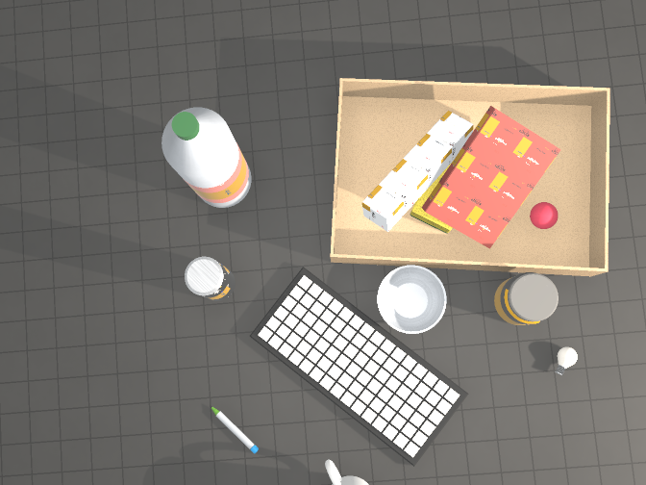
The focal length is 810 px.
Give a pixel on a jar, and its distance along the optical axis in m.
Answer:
[526,298], 1.108 m

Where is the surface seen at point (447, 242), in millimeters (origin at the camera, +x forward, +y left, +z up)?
(1217, -184, 1)

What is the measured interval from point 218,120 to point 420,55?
404 mm

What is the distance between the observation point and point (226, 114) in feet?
4.109

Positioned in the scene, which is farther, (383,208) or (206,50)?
(206,50)

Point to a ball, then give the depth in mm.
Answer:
(543, 216), 1181 mm

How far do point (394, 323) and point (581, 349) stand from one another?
0.272 meters

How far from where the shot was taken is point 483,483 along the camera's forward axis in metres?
1.175

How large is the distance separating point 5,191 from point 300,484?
25.02 inches

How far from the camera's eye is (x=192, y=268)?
1088mm

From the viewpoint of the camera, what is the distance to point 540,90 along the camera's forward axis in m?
1.182

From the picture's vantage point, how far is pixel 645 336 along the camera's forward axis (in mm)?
1197

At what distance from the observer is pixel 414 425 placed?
117.3 centimetres

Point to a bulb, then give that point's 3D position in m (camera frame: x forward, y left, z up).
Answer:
(565, 359), at (1.170, -0.343, -0.165)

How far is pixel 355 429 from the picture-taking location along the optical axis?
46.76 inches

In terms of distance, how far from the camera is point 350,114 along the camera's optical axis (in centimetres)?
124.5

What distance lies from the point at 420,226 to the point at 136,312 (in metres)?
0.447

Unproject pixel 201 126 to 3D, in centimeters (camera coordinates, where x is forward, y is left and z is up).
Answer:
(95.6, 14.4, 13.7)

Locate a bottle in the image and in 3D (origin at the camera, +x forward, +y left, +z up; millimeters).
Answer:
(207,156), at (981, 141, 104)

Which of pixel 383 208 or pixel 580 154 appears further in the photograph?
pixel 580 154
